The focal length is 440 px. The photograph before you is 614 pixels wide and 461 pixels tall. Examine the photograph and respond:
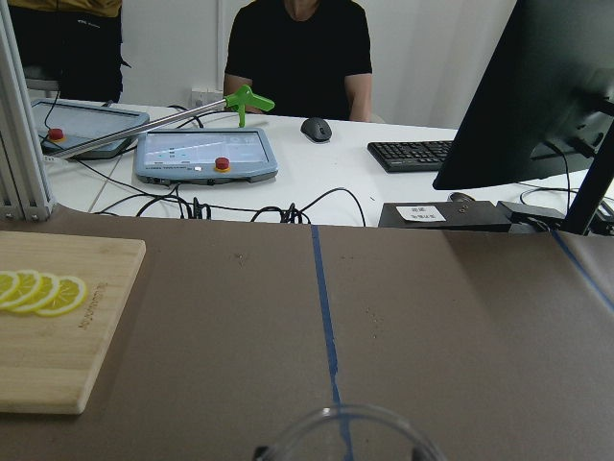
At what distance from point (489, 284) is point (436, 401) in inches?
8.87

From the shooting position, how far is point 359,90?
1457mm

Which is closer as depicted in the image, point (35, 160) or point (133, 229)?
point (35, 160)

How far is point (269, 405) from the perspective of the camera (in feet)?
1.403

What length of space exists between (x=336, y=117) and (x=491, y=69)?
0.951 meters

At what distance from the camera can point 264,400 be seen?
0.433m

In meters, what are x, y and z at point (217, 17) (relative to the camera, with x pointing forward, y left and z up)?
(2.234, 0.458, 1.064)

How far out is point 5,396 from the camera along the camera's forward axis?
0.386 metres

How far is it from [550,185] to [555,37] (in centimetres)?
58.8

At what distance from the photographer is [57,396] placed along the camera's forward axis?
15.39 inches

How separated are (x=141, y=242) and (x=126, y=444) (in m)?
0.262

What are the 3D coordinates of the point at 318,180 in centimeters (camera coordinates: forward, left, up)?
(100.9, -2.5, 11.1)

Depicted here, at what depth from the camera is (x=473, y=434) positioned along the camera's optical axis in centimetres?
42.8

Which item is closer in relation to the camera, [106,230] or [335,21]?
[106,230]

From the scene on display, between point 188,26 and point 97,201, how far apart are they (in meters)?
1.718

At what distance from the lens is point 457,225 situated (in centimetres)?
79.7

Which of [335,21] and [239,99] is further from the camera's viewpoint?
[335,21]

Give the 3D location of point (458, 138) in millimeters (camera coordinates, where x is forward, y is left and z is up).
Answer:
(686, -232, 139)

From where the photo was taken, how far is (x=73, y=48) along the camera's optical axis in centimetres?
136.8

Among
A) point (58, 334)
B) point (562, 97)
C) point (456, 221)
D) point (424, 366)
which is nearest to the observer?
point (58, 334)

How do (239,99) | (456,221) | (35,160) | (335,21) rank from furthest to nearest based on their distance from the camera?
(335,21) > (239,99) > (456,221) > (35,160)

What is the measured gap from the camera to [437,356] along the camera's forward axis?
0.502 m

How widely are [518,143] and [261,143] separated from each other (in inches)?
22.29
